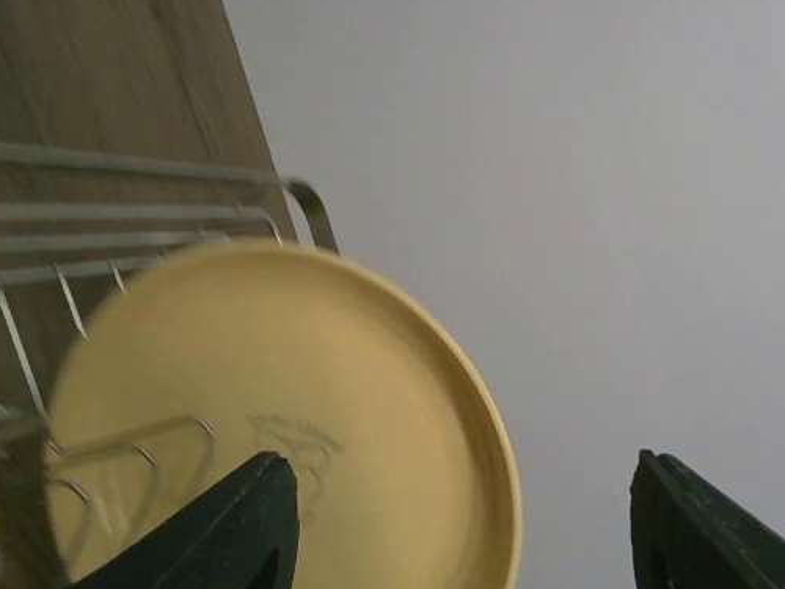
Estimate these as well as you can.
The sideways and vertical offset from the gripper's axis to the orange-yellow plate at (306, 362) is 6.4 cm to the left and 6.9 cm down.
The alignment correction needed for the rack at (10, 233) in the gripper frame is 21.6 cm to the left and 3.5 cm down.
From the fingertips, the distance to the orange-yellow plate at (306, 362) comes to 16.7 cm.
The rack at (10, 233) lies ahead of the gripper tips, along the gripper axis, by 19.4 cm.
